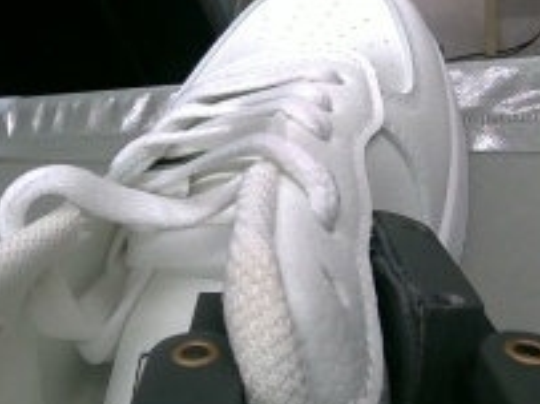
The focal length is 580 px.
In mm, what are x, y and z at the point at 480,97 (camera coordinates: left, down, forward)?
(-77, -38, 212)

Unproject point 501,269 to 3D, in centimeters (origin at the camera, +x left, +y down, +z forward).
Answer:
(-7.1, 2.1, 17.5)

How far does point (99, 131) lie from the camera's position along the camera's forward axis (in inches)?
10.86

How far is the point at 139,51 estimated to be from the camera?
124.7 cm

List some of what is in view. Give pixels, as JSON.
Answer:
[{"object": "white lace-up shoe", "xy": [317, 73]}]

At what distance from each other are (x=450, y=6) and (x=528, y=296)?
1.518m

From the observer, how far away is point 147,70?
1.282 metres

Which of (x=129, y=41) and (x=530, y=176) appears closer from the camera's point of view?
(x=530, y=176)

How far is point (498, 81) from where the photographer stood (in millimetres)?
210

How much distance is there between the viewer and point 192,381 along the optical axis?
0.222 ft

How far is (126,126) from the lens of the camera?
27.1 cm

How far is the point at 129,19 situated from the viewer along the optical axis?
119.8cm

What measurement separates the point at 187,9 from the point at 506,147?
1156 mm

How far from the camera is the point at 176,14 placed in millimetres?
1245

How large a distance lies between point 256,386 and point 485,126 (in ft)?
0.546
